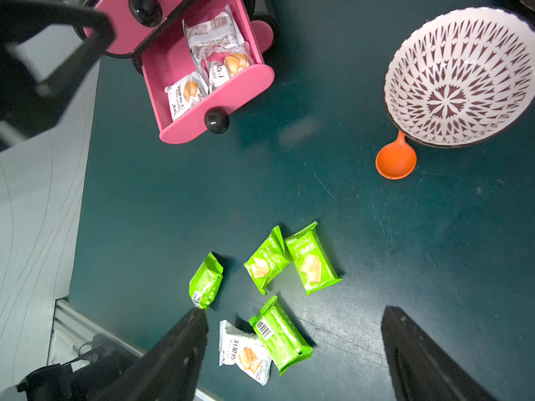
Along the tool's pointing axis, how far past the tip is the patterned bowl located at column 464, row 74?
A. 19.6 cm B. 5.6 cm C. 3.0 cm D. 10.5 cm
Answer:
A.
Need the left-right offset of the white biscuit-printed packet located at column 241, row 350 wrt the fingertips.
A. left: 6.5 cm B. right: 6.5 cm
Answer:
A.
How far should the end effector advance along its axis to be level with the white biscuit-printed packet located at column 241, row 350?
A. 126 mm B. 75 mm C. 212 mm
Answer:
A.
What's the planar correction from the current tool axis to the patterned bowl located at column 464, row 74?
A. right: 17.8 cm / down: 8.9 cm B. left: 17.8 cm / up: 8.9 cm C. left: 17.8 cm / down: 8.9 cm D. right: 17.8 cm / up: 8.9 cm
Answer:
D.
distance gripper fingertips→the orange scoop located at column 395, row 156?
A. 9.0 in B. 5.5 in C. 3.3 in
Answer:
A.
